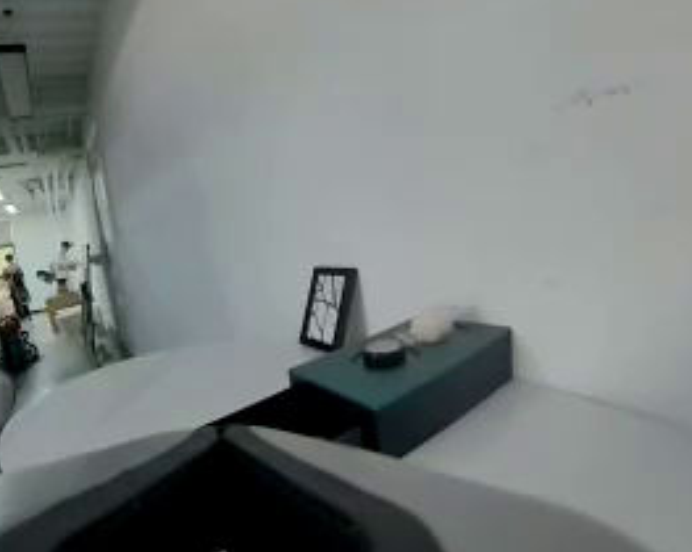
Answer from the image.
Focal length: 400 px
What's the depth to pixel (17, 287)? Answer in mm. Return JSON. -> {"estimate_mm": 2661}
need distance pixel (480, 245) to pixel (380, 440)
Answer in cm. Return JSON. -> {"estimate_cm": 27.6}
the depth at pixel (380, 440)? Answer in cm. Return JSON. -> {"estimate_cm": 37.5}
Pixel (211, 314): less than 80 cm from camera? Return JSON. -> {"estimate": false}
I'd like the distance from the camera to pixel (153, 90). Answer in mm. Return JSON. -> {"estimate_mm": 1332}
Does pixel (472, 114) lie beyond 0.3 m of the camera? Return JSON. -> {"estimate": true}
